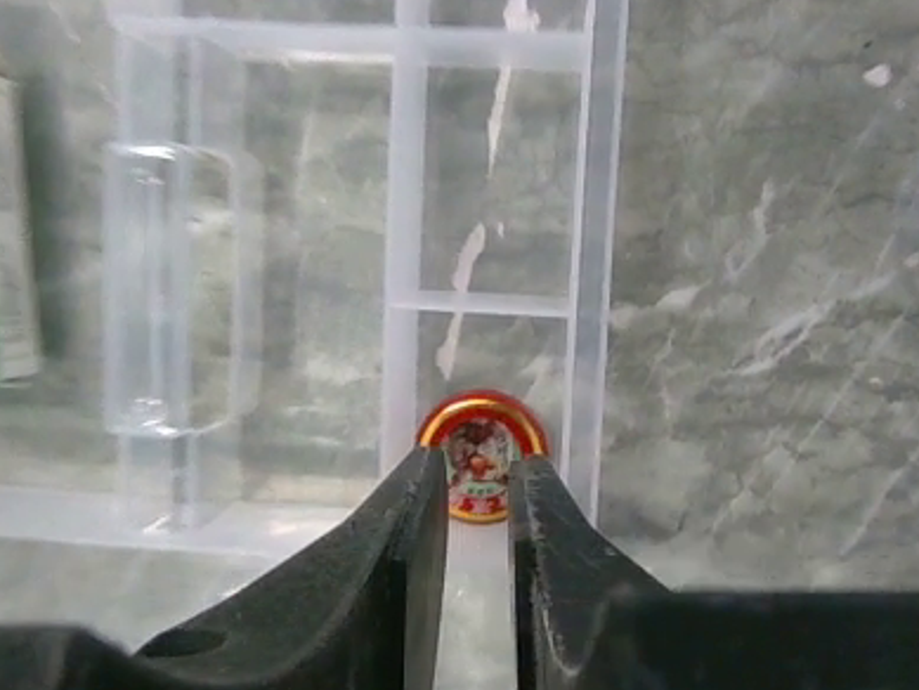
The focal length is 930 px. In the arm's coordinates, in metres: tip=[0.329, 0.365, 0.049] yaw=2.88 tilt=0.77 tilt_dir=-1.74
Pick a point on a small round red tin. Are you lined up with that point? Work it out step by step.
Small round red tin: at (483, 431)
Spot straight below the gripper: (509, 432)
Offset right in the image ≈ -0.004 m
Offset up in the image ≈ 0.000 m
Image right, in the arm's axes = (cos(yaw), sin(yaw)) = (cos(2.88), sin(2.88)) = (-0.966, 0.259)
Image up, in the arm's axes = (-sin(yaw), cos(yaw)) = (-0.259, -0.966)
Move = offset right · image right + offset up · image up = -0.004 · (-0.966, 0.259) + 0.000 · (-0.259, -0.966) = (0.004, -0.001) m
Target = tip + move = (0.329, 0.365) + (0.004, -0.001) = (0.333, 0.364) m
Length of the move = √(0.004² + (-0.001)²) = 0.004 m
Lined up (within 0.02 m)? 0.004 < 0.02, so yes
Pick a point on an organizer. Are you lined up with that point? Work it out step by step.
Organizer: at (310, 36)
Spot straight below the gripper: (509, 432)
Offset right in the image ≈ -0.039 m
Offset up in the image ≈ 0.075 m
Image right, in the arm's axes = (cos(yaw), sin(yaw)) = (cos(2.88), sin(2.88)) = (-0.966, 0.259)
Image up, in the arm's axes = (-sin(yaw), cos(yaw)) = (-0.259, -0.966)
Move = offset right · image right + offset up · image up = -0.039 · (-0.966, 0.259) + 0.075 · (-0.259, -0.966) = (0.018, -0.083) m
Target = tip + move = (0.329, 0.365) + (0.018, -0.083) = (0.347, 0.282) m
Length of the move = √(0.018² + (-0.083)²) = 0.085 m
Lined up (within 0.02 m)? 0.085 ≥ 0.02, so no
